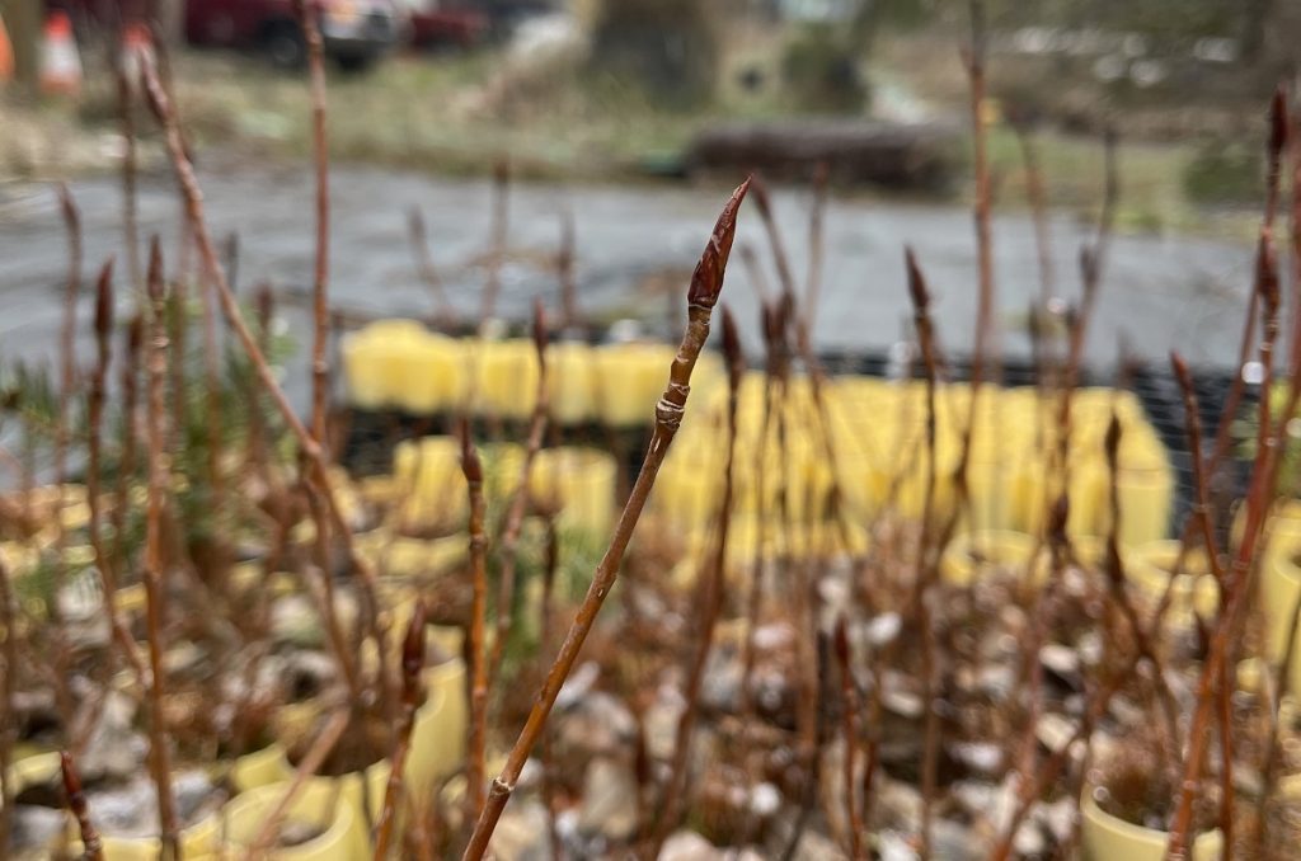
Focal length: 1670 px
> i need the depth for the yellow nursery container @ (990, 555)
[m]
0.925 m.
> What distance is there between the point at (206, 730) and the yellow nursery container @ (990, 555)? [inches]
16.8 in.
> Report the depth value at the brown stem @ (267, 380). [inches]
28.0 in.
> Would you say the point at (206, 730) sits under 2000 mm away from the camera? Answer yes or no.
Yes.
